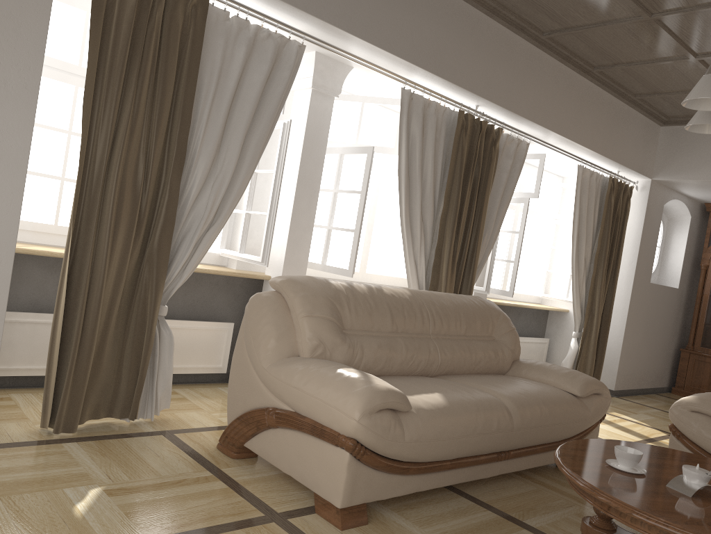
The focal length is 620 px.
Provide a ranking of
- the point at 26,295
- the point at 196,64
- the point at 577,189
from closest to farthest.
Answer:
the point at 196,64 < the point at 26,295 < the point at 577,189

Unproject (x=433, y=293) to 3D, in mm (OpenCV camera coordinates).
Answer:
(477, 159, 3760)

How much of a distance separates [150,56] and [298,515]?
2.17m

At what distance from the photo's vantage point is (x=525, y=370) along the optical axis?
3820 millimetres

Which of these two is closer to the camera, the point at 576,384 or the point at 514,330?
the point at 576,384

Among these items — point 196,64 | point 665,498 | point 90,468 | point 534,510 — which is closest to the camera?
point 665,498

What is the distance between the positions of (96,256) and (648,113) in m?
5.37

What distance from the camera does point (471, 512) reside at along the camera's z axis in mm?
2745

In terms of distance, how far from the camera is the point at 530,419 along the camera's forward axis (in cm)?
311

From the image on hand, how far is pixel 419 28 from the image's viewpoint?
3.93m

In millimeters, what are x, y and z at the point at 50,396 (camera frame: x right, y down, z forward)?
(-1415, 600, 2855)

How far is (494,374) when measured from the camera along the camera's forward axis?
12.5ft

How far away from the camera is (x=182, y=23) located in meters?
3.05

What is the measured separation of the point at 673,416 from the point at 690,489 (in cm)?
158

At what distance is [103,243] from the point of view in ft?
9.44

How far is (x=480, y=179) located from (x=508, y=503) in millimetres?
2564

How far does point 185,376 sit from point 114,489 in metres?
1.78

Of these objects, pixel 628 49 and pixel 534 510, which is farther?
pixel 628 49

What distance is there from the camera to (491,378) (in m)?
3.50

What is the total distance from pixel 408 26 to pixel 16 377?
3121 mm

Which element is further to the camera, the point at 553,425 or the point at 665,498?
the point at 553,425

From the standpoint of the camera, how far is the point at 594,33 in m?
4.47

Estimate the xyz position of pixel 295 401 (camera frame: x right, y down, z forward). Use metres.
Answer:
(-0.25, 0.57, 2.60)
